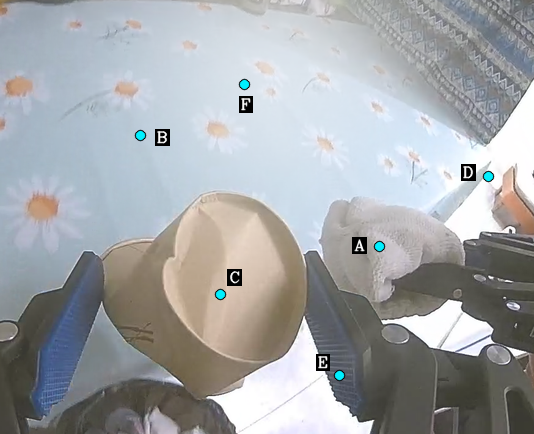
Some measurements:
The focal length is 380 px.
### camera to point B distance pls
around 12 inches

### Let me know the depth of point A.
around 7 inches

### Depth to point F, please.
around 17 inches

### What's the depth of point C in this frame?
around 3 inches

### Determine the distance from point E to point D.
around 137 inches

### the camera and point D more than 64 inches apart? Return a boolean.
true

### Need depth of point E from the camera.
around 3 inches

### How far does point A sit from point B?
around 9 inches

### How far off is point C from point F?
around 15 inches

